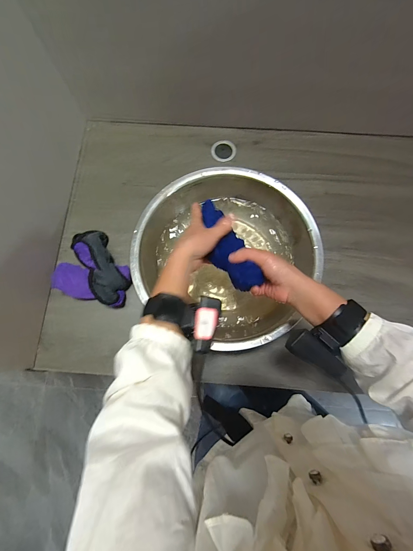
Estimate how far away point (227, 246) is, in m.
0.366
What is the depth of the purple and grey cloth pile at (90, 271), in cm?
52.3
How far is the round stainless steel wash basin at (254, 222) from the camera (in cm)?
51.0
